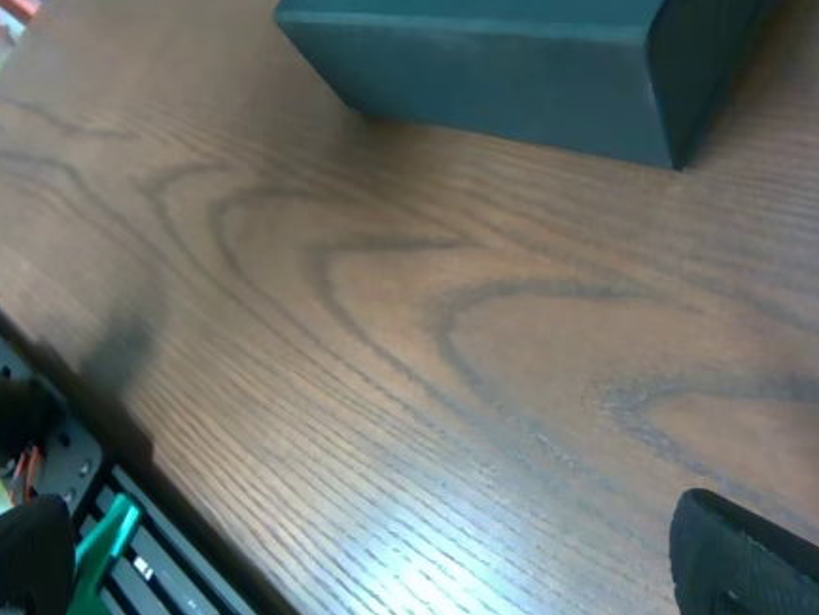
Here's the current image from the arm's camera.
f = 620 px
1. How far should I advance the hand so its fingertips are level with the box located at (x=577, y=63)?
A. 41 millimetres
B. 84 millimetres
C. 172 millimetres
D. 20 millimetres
C. 172 millimetres
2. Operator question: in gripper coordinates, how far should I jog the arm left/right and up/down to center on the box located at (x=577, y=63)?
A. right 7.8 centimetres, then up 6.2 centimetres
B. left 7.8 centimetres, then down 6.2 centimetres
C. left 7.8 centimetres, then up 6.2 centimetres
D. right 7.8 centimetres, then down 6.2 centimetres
A. right 7.8 centimetres, then up 6.2 centimetres
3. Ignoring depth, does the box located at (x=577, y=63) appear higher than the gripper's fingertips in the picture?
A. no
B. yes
B. yes
